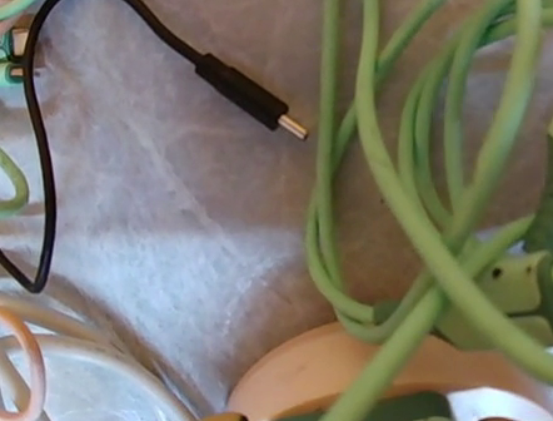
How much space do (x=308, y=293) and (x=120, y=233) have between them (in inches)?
2.08

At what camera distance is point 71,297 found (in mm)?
149

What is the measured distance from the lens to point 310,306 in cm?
13.6

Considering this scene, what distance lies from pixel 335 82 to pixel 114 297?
0.086 meters

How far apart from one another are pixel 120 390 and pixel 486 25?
147mm

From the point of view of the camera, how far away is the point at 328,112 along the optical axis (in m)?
0.118

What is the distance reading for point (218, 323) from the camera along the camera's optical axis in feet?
0.466

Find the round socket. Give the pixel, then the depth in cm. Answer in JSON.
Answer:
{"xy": [303, 371], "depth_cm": 12.0}

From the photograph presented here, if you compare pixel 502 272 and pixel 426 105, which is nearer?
pixel 502 272

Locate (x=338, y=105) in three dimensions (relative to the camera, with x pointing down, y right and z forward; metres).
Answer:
(-0.024, 0.014, 0.118)

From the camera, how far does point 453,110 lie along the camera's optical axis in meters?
0.108

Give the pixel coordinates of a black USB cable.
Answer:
(228, 85)

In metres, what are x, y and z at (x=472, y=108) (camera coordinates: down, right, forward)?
(-0.023, 0.044, 0.113)

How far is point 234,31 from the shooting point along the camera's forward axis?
11.7 centimetres

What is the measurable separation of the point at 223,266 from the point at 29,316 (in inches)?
2.49

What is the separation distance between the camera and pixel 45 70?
0.421 ft

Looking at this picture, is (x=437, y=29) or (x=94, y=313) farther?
(x=94, y=313)

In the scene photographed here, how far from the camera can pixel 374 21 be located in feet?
0.359

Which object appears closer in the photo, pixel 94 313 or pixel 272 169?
pixel 272 169
